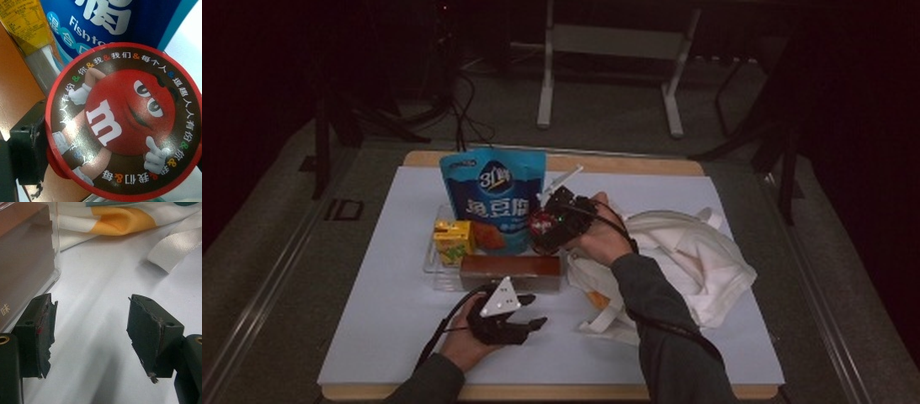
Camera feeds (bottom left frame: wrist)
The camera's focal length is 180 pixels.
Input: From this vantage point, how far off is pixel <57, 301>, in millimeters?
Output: 138 millimeters.
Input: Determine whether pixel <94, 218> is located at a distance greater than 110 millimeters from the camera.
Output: Yep.
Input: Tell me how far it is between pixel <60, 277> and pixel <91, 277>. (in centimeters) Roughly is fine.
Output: 3 centimeters.
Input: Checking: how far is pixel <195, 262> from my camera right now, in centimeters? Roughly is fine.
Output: 19 centimeters.
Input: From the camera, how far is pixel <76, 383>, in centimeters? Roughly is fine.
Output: 11 centimeters.
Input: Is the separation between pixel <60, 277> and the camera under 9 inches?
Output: Yep.
